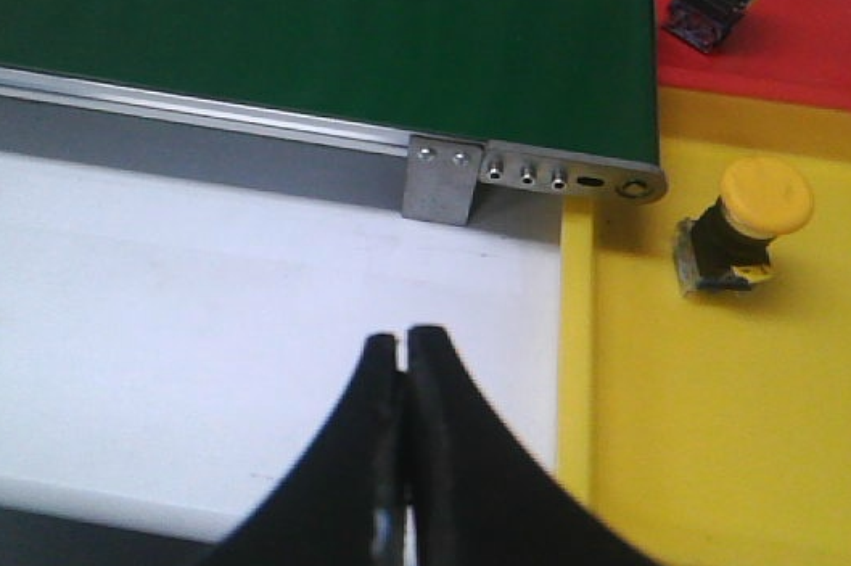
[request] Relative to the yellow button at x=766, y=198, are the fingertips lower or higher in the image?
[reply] In the image, the fingertips appear lower than the yellow button at x=766, y=198.
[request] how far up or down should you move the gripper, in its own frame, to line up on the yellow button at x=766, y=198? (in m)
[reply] The up/down offset of the yellow button at x=766, y=198 from the tool axis, in the gripper frame, is 0.053 m down.
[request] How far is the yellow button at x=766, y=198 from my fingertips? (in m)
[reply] The fingertips are 0.260 m from the yellow button at x=766, y=198.
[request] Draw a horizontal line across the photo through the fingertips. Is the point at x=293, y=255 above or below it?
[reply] In the photo, the point at x=293, y=255 is above the fingertips.
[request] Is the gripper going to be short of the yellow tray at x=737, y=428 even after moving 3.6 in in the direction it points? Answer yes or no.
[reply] Yes
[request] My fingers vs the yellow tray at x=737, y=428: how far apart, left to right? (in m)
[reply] Roughly 0.144 m right for the yellow tray at x=737, y=428.
